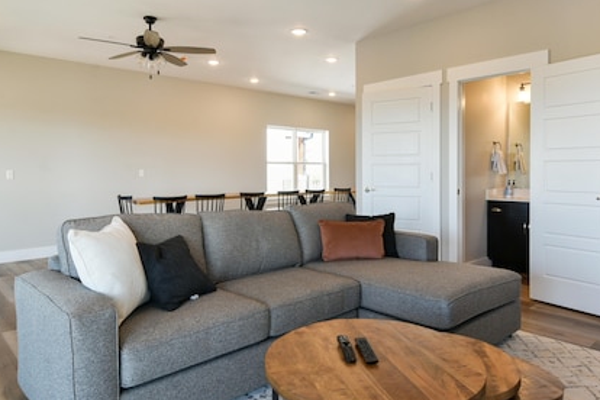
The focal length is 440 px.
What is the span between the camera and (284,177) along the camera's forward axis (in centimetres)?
899

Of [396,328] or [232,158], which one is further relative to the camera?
[232,158]

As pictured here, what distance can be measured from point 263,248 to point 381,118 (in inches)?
99.2

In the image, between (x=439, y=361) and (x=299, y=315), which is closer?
(x=439, y=361)

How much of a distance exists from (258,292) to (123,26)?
366 centimetres

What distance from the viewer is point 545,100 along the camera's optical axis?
3639 millimetres

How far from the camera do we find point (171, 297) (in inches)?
89.2

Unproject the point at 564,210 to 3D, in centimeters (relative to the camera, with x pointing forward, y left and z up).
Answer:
(358, -222, -9)

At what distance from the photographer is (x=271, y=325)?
2291mm

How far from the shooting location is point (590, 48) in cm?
345

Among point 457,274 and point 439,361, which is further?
point 457,274

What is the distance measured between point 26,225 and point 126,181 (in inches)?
56.4

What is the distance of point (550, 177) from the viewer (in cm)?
366

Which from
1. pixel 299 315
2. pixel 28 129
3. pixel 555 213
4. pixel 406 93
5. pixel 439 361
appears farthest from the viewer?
pixel 28 129

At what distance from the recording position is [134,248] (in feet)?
7.63

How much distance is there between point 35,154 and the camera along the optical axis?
19.7ft

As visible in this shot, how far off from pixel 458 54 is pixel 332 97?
5.09 metres

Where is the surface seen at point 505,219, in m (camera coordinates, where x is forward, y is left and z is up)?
(4.94, -2.36, -0.22)

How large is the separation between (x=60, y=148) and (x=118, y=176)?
87 cm

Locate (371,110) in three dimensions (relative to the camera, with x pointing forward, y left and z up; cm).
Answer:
(498, -83, 103)

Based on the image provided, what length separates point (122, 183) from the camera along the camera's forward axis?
6804mm

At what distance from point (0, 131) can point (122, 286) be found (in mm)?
4899

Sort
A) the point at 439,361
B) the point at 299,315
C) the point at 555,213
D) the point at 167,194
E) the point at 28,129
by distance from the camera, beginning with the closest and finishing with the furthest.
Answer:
the point at 439,361 → the point at 299,315 → the point at 555,213 → the point at 28,129 → the point at 167,194
